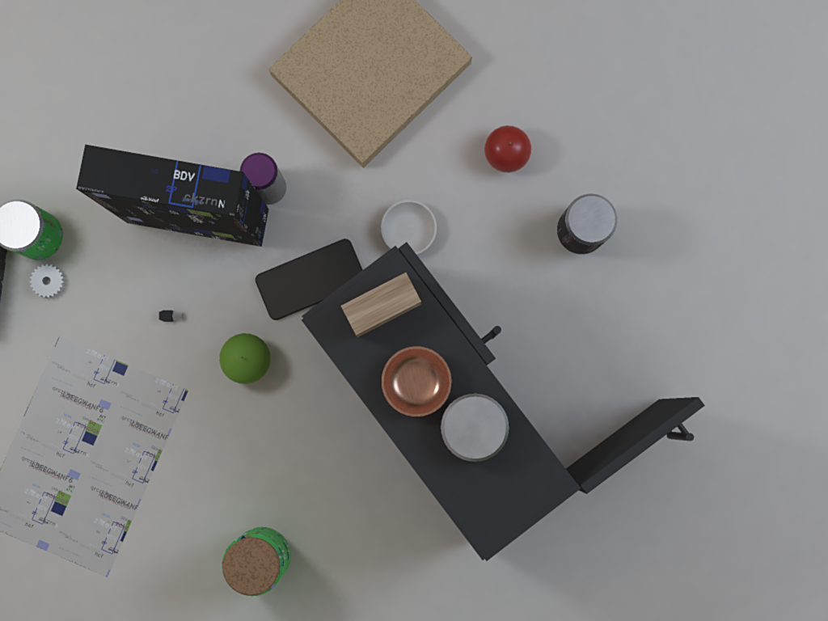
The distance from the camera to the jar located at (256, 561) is 6 ft.
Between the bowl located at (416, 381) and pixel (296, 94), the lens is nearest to the bowl located at (416, 381).
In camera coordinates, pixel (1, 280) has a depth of 6 ft.
